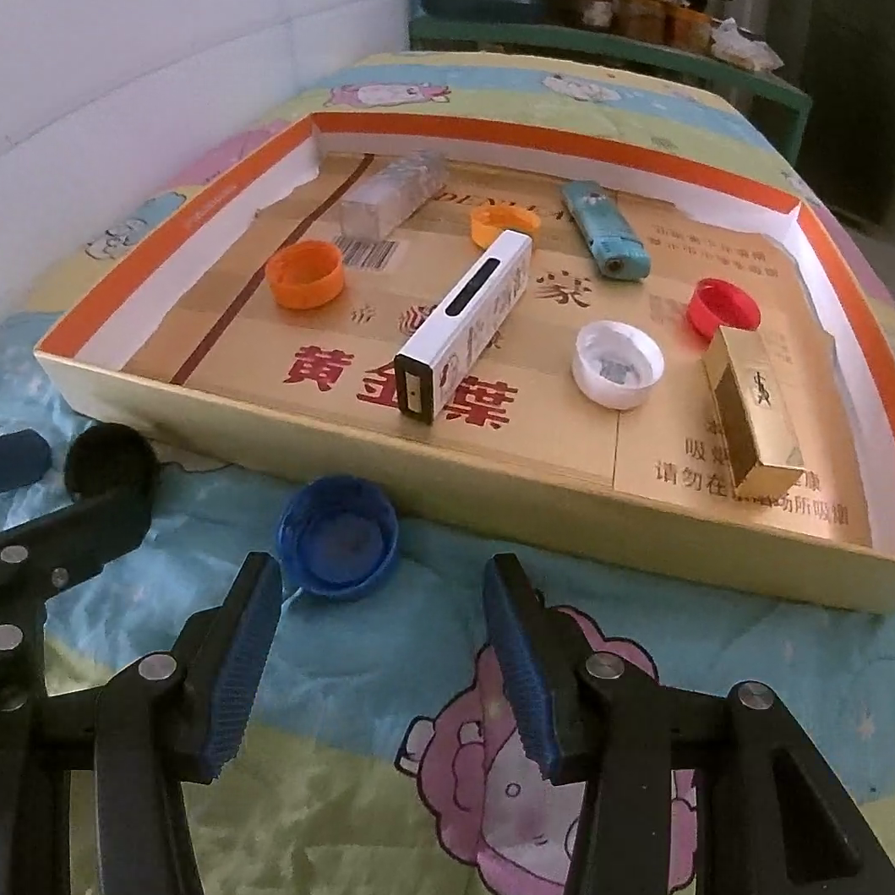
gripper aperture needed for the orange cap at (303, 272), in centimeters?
3.0 centimeters.
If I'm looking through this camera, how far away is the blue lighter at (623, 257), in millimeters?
189 millimeters.
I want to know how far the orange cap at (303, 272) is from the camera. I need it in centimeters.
20.2 centimeters.
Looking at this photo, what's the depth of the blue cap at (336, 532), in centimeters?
13.2 centimeters.
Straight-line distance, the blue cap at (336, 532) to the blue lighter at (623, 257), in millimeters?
156 millimeters.
